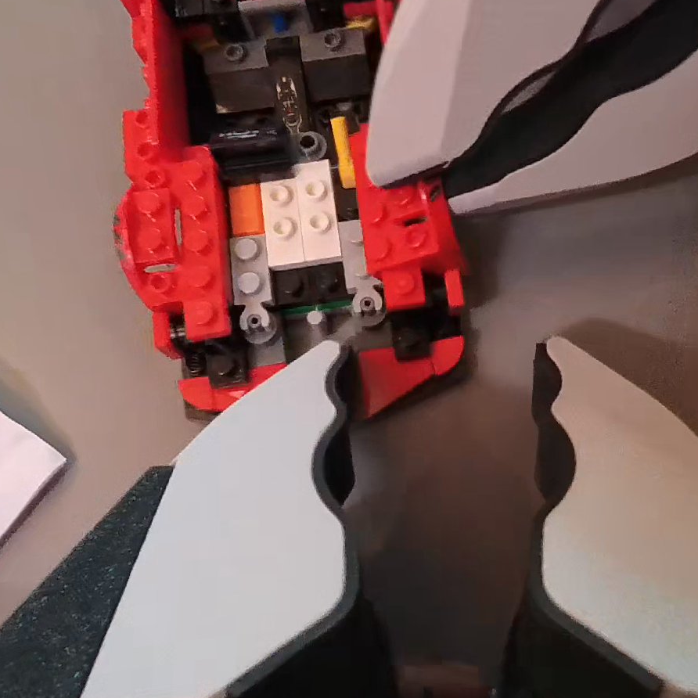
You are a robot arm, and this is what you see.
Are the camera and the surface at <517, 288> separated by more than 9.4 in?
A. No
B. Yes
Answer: A.
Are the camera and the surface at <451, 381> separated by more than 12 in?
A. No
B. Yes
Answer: A.
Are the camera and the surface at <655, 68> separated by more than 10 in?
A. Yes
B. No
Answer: B.
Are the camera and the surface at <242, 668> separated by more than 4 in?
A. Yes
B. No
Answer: B.
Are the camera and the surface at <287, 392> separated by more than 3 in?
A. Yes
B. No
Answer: A.
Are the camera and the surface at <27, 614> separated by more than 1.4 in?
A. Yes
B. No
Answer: A.
